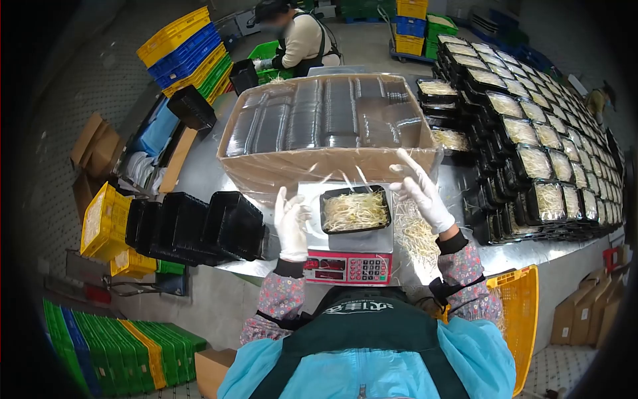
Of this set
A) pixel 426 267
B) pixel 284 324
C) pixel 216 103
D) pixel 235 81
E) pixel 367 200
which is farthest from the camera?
pixel 216 103

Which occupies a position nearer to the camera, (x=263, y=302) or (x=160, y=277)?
(x=263, y=302)

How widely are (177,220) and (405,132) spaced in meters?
0.805

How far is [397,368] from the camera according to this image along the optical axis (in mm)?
169

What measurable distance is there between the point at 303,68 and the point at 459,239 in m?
1.286

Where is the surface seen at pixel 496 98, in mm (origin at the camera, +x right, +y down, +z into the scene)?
(608, -354, 473)

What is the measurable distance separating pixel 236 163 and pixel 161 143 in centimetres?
238.9

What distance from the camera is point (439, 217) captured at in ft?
1.093

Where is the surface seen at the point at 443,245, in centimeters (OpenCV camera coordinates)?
(23.5, 9.7, 35.6)

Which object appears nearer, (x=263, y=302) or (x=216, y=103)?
(x=263, y=302)

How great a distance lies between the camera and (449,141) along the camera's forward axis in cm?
69.8

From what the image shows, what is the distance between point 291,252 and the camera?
1.321 ft

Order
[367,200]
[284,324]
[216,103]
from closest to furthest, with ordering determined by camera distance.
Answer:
1. [284,324]
2. [367,200]
3. [216,103]

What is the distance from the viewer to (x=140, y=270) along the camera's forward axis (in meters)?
0.935

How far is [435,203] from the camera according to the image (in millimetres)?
340

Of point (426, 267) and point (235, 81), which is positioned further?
point (235, 81)

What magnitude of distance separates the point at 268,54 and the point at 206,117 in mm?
916

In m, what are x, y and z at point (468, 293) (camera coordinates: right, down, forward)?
(0.272, 0.184, 0.289)

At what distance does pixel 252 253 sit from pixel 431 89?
2.999ft

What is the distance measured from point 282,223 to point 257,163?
0.308 meters

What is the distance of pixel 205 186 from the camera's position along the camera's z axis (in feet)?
2.682

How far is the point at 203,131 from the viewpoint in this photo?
103.1 cm

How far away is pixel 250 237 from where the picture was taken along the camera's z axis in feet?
1.953
